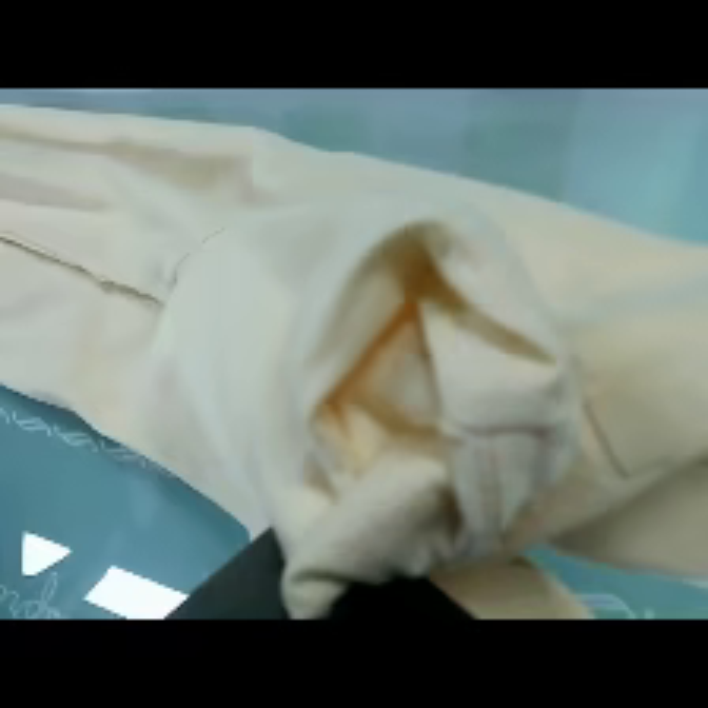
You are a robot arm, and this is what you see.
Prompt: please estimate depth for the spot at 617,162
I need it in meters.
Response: 0.249

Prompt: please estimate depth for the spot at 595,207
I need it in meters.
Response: 0.255

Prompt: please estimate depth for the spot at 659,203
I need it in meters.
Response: 0.245

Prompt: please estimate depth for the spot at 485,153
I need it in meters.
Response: 0.270

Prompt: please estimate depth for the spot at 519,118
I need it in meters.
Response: 0.262

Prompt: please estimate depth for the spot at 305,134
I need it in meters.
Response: 0.307

